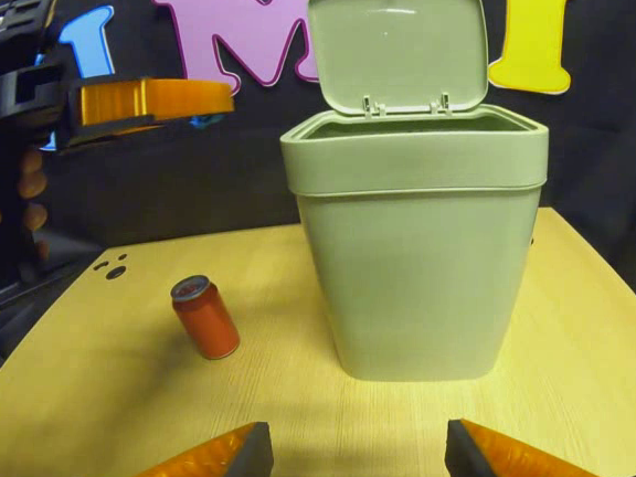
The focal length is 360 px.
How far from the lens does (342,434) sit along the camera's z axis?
0.961 ft

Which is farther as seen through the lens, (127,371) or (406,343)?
(127,371)

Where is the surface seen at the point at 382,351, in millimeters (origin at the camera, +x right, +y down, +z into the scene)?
(61, 121, 317)

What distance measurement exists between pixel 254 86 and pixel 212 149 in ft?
0.517

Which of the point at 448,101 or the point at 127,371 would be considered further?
the point at 127,371

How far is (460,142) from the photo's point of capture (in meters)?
0.206

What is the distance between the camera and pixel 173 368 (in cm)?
42.6

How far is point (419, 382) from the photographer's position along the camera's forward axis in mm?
330

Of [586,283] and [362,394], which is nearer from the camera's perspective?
[362,394]

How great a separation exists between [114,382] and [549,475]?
0.529 m

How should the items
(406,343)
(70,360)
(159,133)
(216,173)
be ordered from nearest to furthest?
(406,343)
(70,360)
(159,133)
(216,173)

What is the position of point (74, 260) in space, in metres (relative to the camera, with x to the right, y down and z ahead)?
(-0.678, 0.041, 0.815)

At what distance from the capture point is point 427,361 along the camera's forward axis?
312 millimetres

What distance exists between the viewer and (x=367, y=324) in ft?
0.995

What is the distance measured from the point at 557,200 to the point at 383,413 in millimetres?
605

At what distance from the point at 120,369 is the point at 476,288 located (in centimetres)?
49.3

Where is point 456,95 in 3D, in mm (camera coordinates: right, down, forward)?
(152, -192, 357)

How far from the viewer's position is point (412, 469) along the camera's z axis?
0.791 ft

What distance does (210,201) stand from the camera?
0.713m

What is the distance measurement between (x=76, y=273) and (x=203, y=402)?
26.73 inches

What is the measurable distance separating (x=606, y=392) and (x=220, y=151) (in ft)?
2.324

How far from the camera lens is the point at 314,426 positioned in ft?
1.011

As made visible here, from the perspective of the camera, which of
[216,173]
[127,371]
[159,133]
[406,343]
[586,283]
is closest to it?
[406,343]
